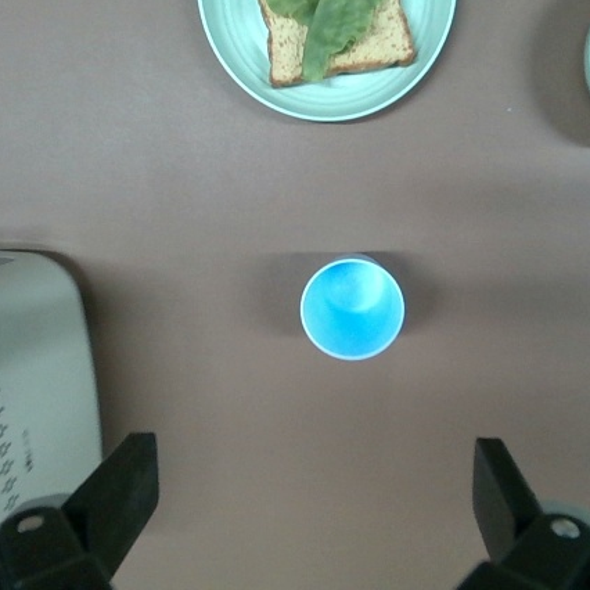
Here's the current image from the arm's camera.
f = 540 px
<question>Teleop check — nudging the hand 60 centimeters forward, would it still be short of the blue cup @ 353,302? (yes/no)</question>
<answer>no</answer>
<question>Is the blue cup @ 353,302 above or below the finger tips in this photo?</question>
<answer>above</answer>
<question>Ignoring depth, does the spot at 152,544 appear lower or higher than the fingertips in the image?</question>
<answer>lower</answer>
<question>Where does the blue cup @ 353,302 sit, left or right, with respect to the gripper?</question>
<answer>right</answer>
